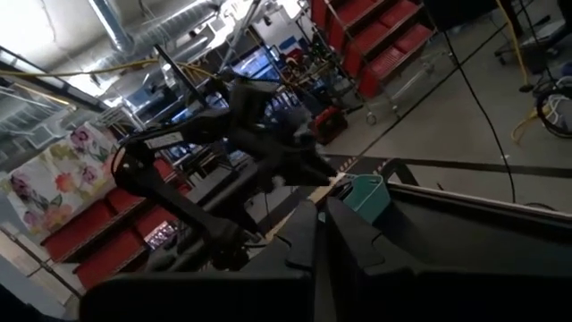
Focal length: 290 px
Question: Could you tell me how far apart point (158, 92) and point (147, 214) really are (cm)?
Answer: roughly 308.4 cm

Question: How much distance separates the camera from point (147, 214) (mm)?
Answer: It's about 2465 mm away.

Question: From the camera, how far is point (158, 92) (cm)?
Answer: Depth: 488.8 cm.

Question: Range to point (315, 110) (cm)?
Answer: About 473.1 cm from the camera.

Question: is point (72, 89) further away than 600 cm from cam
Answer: No

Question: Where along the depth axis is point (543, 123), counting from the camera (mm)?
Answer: I'd say 1814 mm.

